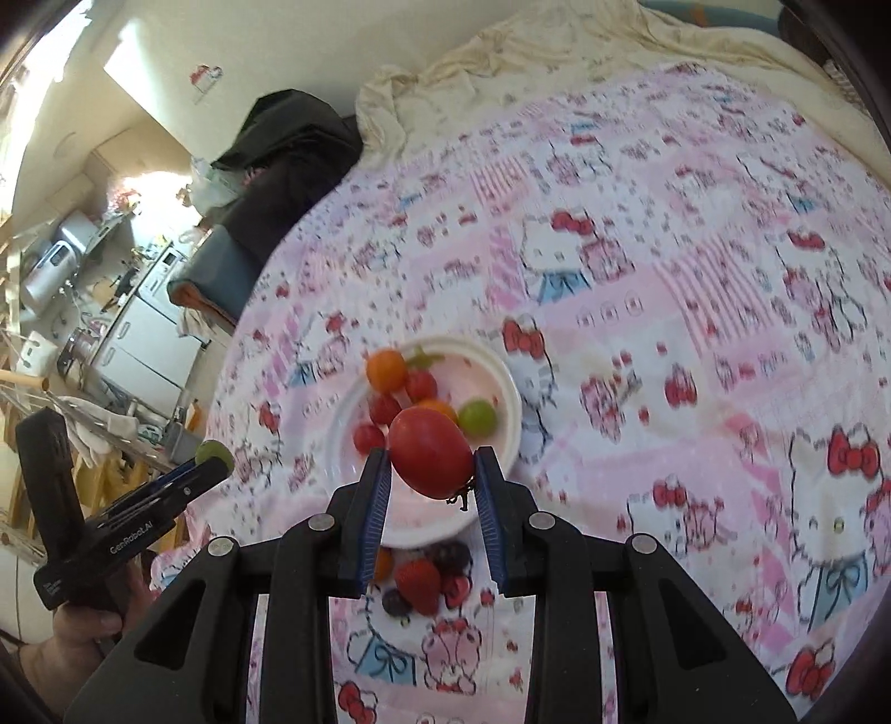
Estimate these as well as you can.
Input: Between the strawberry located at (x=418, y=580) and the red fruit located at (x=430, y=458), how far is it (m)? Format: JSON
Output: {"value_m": 0.151}
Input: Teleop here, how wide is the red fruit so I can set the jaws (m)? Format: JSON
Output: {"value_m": 0.037}
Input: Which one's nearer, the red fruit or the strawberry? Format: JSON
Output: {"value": "red fruit"}
